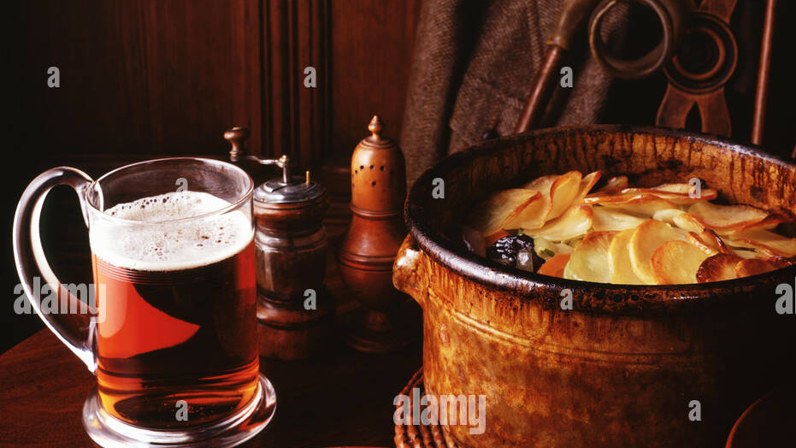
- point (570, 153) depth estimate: 932 mm
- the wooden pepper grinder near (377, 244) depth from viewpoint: 933 mm
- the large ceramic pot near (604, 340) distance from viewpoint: 739 mm
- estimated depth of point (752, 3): 1260 mm
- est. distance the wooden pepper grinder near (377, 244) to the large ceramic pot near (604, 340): 235 mm
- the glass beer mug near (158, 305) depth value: 808 mm
